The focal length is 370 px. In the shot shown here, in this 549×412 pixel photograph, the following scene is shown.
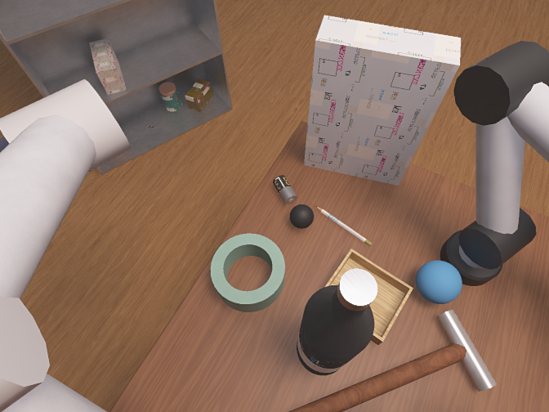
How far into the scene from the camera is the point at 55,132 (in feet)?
1.218

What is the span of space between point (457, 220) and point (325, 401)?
389 millimetres

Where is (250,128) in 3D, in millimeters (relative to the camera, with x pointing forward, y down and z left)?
(1644, -346, 106)

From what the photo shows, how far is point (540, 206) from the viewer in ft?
4.670

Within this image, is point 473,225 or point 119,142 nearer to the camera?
point 119,142

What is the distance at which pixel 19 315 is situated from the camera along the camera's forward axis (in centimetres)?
23.2

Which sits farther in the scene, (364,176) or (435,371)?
(364,176)

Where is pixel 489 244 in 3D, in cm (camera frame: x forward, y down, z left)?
(49.6, 5.3, -29.6)

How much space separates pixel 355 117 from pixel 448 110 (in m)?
1.336

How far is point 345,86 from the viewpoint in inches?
20.85

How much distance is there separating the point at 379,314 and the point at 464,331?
0.123 m

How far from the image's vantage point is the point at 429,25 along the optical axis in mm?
1998

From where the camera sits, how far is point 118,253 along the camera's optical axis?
1353mm

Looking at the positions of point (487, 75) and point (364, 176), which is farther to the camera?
point (364, 176)

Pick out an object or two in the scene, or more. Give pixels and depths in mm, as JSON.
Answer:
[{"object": "pencil", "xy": [345, 226], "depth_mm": 644}, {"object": "box", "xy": [374, 96], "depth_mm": 530}, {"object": "ball", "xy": [439, 282], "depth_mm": 534}]

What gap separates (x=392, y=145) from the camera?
60.4 centimetres

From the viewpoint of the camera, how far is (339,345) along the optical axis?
0.358 metres

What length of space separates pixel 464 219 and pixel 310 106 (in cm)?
34.7
